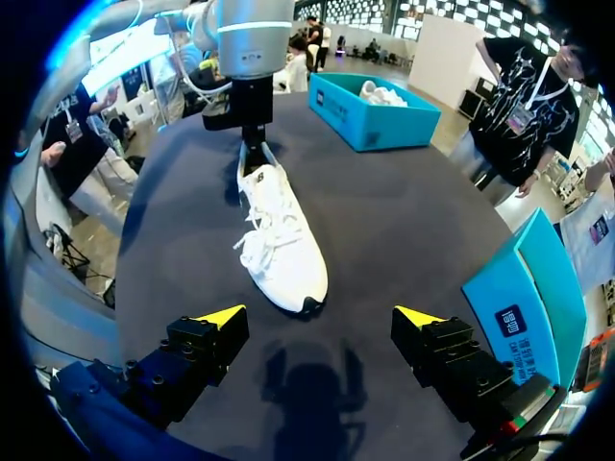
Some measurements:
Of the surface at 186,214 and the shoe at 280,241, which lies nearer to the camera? shoe at 280,241
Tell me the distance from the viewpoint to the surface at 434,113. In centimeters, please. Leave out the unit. 46.0
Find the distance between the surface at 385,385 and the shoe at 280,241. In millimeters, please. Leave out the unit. 248
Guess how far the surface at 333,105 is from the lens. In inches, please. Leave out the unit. 19.9
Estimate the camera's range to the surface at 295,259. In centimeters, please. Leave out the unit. 23.8
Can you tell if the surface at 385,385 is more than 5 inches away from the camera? yes
